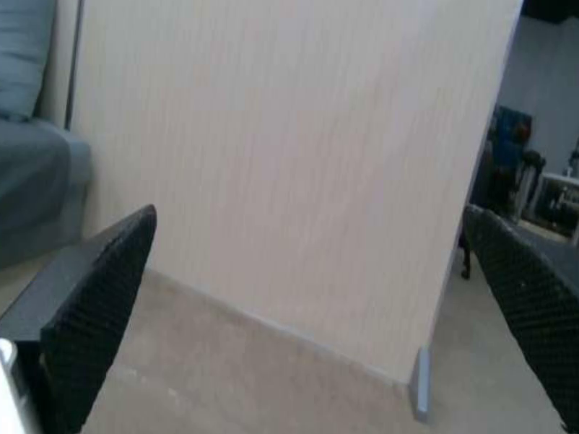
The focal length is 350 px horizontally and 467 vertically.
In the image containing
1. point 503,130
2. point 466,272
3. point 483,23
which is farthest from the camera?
point 503,130

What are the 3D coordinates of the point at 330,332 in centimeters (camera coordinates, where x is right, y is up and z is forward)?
(13.4, -28.6, 117.4)

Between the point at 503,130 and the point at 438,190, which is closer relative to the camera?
the point at 438,190

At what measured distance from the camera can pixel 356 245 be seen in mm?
1120

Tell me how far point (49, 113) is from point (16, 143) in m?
0.358

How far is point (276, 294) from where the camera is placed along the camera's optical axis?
3.915 feet

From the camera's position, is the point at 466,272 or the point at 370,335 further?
the point at 466,272

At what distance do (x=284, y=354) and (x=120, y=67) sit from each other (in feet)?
2.953

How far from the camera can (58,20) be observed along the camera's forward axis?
1.183 metres

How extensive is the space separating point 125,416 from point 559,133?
664.1 centimetres

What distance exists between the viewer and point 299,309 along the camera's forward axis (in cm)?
118.4

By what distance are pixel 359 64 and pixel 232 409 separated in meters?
0.784

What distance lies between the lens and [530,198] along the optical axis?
16.585 feet

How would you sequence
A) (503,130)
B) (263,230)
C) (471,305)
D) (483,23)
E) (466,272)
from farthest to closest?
(503,130), (466,272), (471,305), (263,230), (483,23)

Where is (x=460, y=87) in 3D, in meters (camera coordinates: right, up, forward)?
(0.478, 0.272, 0.988)

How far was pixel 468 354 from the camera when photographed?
4.938 ft

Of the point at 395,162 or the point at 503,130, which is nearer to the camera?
the point at 395,162

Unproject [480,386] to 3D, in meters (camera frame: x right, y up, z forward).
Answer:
(0.691, -0.462, 1.297)

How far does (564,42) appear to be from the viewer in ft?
17.453

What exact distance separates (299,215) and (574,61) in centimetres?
617.2

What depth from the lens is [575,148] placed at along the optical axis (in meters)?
5.353

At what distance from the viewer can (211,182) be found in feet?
3.881

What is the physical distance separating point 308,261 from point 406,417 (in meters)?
0.443
